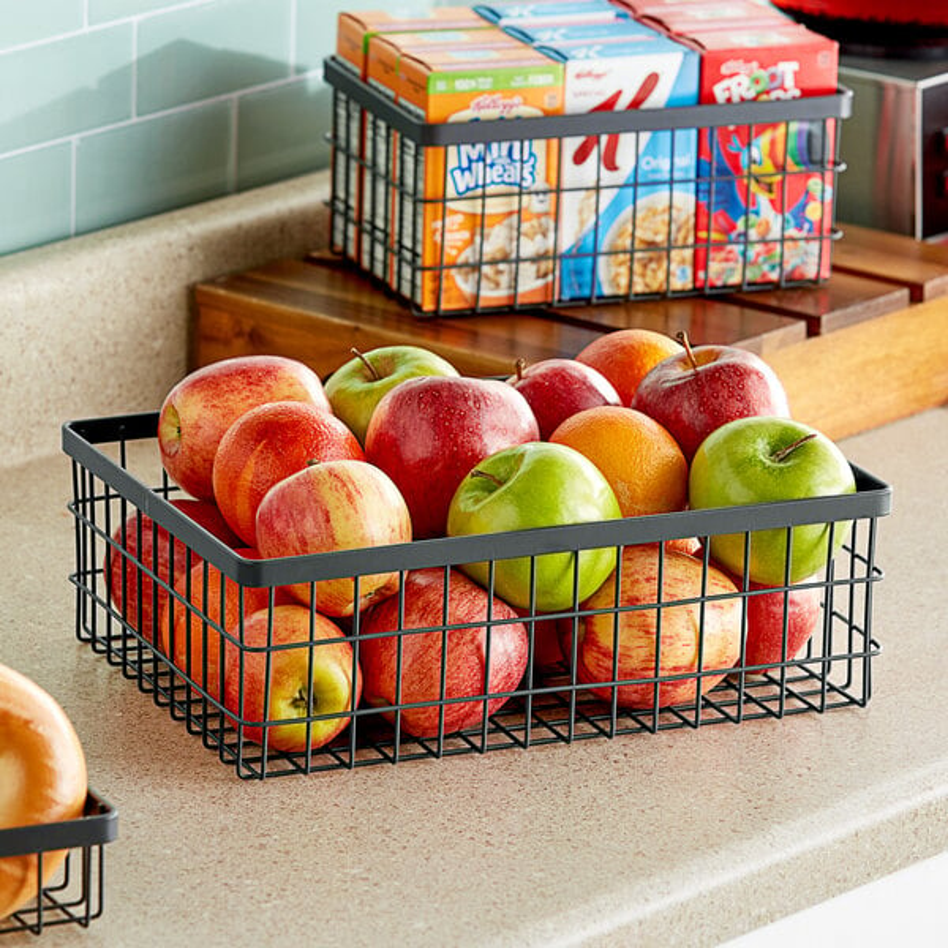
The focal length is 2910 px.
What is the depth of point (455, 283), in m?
1.390
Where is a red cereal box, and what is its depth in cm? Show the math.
Position in the image: (763, 158)
Edges: (760, 282), (767, 29)
Size in pixels = √((767 − 760)² + (282 − 29)²) = 253 px
Physical size ≈ 12.4 cm
Distance = focal length × physical size ÷ size in pixels = 2910 × 12.4 ÷ 253 = 142.6 cm
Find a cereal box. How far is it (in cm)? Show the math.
Position in the image: (479, 182)
Edges: (470, 308), (485, 49)
Size in pixels = √((485 − 470)² + (308 − 49)²) = 259 px
Physical size ≈ 12.2 cm
Distance = focal length × physical size ÷ size in pixels = 2910 × 12.2 ÷ 259 = 137.1 cm
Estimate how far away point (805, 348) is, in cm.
140.7
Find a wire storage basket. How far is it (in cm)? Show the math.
Position in the image: (455, 628)
Edges: (76, 615), (879, 647)
Size in pixels = √((879 − 76)² + (647 − 615)²) = 804 px
Physical size ≈ 28.6 cm
Distance = focal length × physical size ÷ size in pixels = 2910 × 28.6 ÷ 804 = 103.5 cm
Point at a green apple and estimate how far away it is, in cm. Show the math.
Position in the image: (533, 506)
Edges: (503, 449), (572, 605)
Size in pixels = √((572 − 503)² + (605 − 449)²) = 171 px
Physical size ≈ 6.0 cm
Distance = focal length × physical size ÷ size in pixels = 2910 × 6.0 ÷ 171 = 102.1 cm
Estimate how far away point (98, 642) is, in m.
1.116
